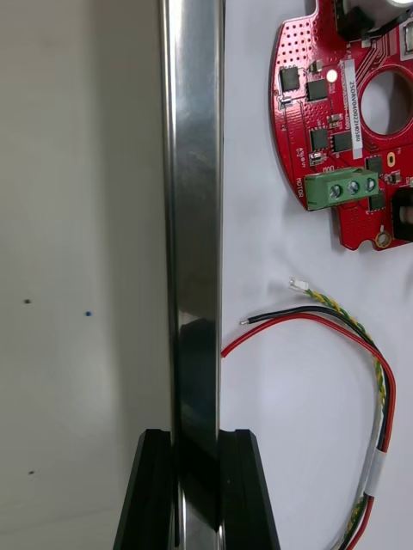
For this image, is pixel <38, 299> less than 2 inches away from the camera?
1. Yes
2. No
2
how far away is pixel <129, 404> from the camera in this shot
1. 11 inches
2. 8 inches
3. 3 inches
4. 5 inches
4
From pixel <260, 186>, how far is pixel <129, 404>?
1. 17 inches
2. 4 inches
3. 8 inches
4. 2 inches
2
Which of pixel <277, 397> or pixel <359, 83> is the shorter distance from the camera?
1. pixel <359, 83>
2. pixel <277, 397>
1
